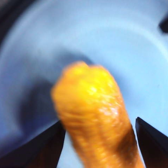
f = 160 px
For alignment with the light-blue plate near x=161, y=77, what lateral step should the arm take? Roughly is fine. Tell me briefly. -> Best guess: 7 cm right.
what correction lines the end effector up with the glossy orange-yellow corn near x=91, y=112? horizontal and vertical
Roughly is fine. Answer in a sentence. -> The offset is 1 cm left and 2 cm up.
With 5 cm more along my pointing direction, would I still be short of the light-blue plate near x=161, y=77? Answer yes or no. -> yes
